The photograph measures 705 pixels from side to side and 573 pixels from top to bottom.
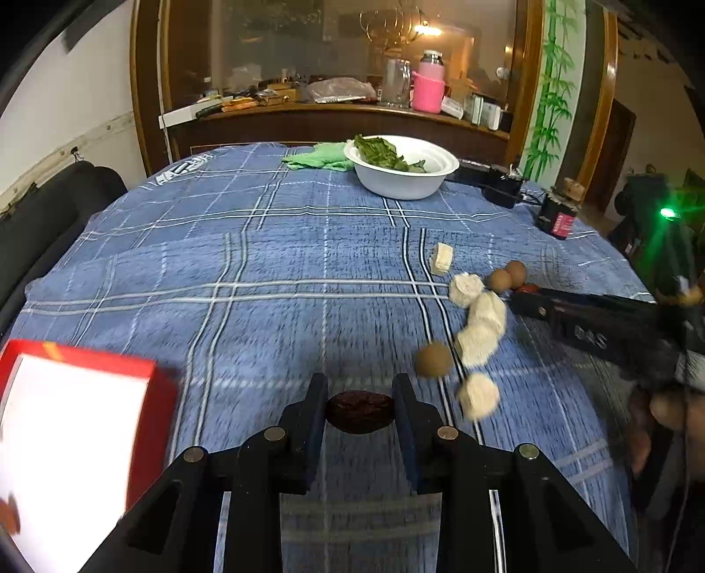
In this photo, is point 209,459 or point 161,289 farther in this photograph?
point 161,289

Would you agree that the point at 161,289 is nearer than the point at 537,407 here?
No

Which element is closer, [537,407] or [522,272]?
[537,407]

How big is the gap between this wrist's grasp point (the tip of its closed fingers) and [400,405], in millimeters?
33

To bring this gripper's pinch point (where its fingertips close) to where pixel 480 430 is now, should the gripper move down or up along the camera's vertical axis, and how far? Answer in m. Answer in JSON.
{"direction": "down", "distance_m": 0.031}

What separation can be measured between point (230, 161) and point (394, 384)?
0.478 metres

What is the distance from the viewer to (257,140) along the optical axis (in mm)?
663

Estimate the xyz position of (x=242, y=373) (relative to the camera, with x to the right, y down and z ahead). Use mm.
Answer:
(-66, 35, 147)

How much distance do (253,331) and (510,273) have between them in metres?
0.209

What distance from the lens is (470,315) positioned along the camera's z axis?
17.0 cm

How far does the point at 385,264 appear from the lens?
0.733ft

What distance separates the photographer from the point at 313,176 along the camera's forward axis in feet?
1.167

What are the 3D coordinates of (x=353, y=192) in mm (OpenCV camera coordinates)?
(0, -154, 323)

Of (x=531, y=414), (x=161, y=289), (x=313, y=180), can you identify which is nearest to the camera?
(x=531, y=414)

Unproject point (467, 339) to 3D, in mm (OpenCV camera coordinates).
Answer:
(69, 16, 154)

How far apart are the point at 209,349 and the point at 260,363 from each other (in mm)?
38

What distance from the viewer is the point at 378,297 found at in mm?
195

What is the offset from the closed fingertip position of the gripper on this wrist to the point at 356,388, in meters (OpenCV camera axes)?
(0.002, 0.007, 0.016)

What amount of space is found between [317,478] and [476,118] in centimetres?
76.8

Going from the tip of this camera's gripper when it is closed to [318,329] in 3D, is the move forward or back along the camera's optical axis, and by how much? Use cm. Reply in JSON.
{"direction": "forward", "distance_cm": 4.1}

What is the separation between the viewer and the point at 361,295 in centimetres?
19.6

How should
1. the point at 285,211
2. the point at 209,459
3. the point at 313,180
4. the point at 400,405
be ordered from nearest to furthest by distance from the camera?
1. the point at 209,459
2. the point at 400,405
3. the point at 285,211
4. the point at 313,180

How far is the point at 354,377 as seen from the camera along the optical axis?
0.496ft

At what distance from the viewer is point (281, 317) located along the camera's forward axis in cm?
17.7

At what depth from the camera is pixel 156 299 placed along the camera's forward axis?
0.182 metres

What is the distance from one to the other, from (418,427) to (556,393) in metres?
0.133

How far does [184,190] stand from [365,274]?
336 millimetres
